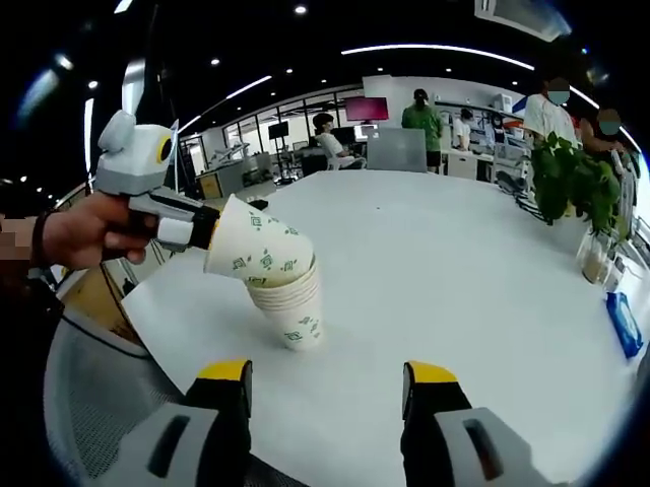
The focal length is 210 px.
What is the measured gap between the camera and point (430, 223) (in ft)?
1.54

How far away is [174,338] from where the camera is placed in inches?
10.47

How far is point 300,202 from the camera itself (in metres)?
0.72

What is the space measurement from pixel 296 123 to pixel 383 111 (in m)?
3.54

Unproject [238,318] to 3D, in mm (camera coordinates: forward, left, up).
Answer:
(297, 135, -90)

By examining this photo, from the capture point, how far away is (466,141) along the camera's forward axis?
2.64 meters

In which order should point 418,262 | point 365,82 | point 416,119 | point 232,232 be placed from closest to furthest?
point 232,232, point 418,262, point 416,119, point 365,82

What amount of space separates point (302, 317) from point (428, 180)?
868mm

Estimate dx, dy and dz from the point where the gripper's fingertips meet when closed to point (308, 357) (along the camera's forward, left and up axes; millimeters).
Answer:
(104, 33, -61)

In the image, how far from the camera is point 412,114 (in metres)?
1.82

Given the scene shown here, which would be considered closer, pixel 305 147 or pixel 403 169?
pixel 403 169

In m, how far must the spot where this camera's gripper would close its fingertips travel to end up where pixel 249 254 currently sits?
0.10

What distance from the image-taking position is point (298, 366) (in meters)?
0.22

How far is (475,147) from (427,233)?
15.943 feet

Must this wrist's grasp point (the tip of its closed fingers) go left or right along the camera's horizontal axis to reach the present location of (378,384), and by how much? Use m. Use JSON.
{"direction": "right", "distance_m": 0.042}

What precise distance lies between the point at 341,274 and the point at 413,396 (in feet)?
0.94

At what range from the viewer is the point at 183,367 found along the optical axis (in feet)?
0.72

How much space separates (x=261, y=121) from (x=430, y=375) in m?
6.66

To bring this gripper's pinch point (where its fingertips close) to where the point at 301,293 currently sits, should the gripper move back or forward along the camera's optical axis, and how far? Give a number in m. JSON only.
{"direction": "forward", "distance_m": 0.065}

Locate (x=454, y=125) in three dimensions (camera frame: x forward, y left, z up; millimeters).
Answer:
(2638, -2190, 2296)

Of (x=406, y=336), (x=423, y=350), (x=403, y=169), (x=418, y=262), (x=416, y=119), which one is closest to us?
(x=423, y=350)

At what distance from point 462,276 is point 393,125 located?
16.162 ft

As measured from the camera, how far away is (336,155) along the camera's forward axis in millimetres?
2085

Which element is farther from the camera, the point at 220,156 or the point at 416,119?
the point at 220,156

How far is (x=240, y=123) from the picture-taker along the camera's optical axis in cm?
508.1

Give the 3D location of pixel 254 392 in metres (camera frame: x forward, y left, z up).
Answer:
(0.195, 0.081, -0.149)

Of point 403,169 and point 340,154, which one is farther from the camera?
point 340,154
